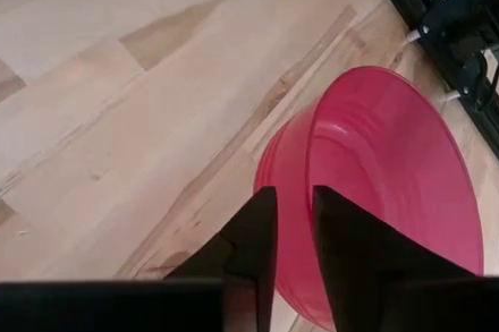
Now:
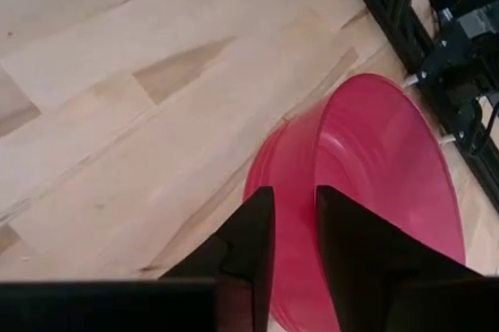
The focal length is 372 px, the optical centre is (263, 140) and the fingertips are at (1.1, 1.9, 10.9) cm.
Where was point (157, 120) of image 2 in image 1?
[147, 87]
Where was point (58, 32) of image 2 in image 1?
out of view
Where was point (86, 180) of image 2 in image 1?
[79, 151]
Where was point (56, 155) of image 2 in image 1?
[44, 127]
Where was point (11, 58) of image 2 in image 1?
out of view
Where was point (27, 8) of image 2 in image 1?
out of view
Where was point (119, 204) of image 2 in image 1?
[115, 174]
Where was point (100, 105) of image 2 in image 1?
[86, 74]
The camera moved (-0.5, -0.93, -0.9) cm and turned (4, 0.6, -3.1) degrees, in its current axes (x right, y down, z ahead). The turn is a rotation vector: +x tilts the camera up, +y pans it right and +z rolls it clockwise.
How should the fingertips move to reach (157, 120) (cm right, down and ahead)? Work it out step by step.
Match in image 1: (147, 87)
Lens distortion: small
Corrected for the turn = (147, 87) rotated by (-4, -0.6, 3.1) degrees = (146, 107)
Parallax in y = 107 − 120 = -13 px
Pixels from centre = 107 − 140 = -33 px
Depth = (focal length × move down − pixels from centre × move ahead) / parallax = (372 × (-0.93) − (-33) × (-0.9)) / (-13) = (-345.96 − 29.7) / (-13) = -375.66 / (-13) = 28.9 cm
Right of the camera = (x − centre x) × depth / focal length = (157 − 263) × 28.9 / 372 = -8.2 cm
Down from the camera = (y − centre y) × depth / focal length = (120 − 140) × 28.9 / 372 = -1.6 cm
Offset = (right, down, depth) − fingertips = (-8.2, -1.6, 28.9) − (1.1, 1.9, 10.9) = (-9.3, -3.5, 18.0) cm
Between the fingers? no
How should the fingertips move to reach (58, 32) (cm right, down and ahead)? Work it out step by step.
Match in image 1: out of view, so can't triangulate
Depth by eye ≈ 25.8 cm
Right of the camera = (x − centre x) × depth / focal length = (58 − 263) × 25.8 / 372 = -14.2 cm
Down from the camera = (y − centre y) × depth / focal length = (32 − 140) × 25.8 / 372 = -7.5 cm
Offset = (right, down, depth) − fingertips = (-14.2, -7.5, 25.8) − (1.1, 1.9, 10.9) = (-15.3, -9.4, 14.9) cm
Between the fingers? no
